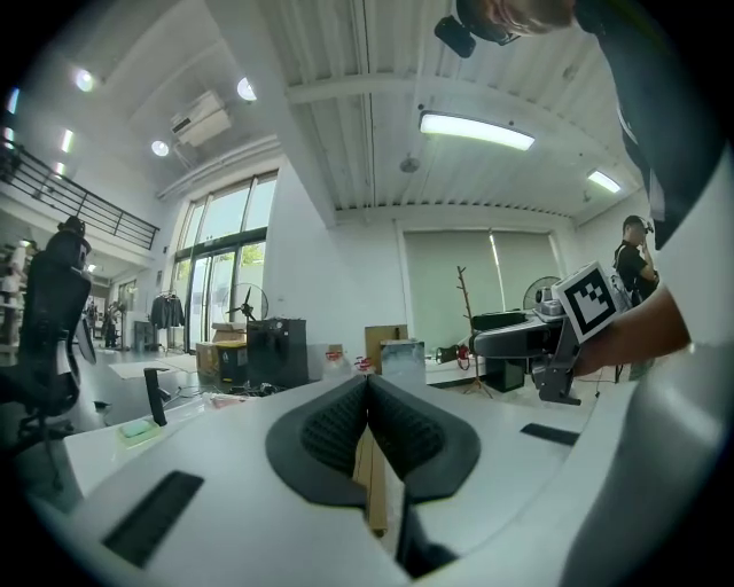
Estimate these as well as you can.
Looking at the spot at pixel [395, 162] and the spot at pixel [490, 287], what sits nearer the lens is the spot at pixel [395, 162].
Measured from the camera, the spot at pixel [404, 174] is 219 centimetres away.
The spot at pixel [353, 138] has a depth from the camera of 158 centimetres.
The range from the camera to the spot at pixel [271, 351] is 186 centimetres.
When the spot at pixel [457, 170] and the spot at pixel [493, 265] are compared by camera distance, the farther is the spot at pixel [493, 265].
